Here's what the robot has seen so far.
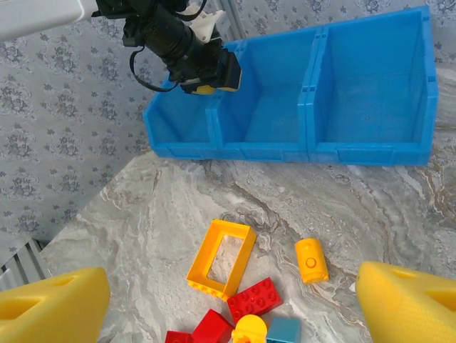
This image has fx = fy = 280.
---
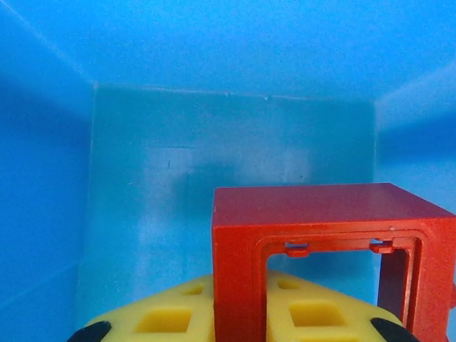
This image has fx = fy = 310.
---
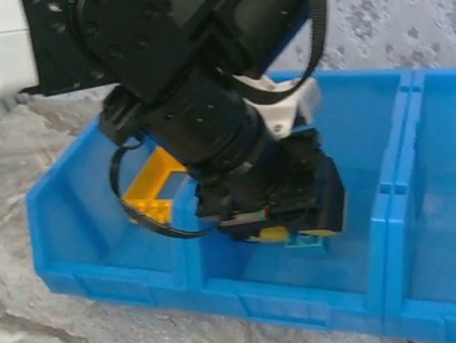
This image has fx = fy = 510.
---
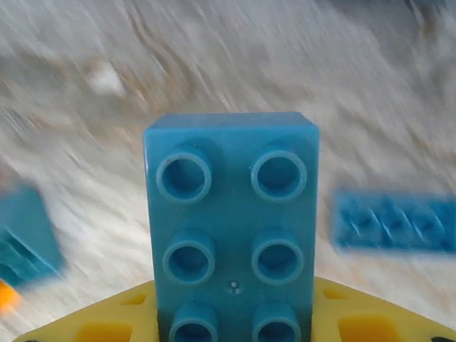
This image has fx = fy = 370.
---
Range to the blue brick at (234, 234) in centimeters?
roughly 6.8 cm
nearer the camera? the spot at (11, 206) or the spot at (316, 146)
the spot at (316, 146)
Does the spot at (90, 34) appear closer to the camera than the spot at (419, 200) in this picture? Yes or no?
no
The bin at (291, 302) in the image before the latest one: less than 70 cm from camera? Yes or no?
yes
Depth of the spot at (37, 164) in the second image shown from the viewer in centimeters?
roughly 9.6 cm
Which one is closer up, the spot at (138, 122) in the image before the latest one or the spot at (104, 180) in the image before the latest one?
the spot at (138, 122) in the image before the latest one
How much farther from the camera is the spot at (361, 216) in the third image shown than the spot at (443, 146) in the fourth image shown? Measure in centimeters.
26.8 cm
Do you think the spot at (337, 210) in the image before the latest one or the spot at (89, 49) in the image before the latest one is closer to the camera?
the spot at (89, 49) in the image before the latest one
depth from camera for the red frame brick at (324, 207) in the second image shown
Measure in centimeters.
roughly 7.7 cm
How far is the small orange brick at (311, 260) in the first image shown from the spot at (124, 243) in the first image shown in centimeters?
roughly 33.3 cm
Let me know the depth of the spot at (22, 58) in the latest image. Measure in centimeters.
roughly 24.2 cm
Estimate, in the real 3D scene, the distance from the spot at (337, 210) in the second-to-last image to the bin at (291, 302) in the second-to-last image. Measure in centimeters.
roughly 7.6 cm
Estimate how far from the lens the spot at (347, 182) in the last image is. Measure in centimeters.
roughly 21.8 cm
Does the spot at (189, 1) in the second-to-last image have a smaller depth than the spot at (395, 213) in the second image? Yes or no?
no
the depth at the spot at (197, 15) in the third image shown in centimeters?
roughly 26.6 cm
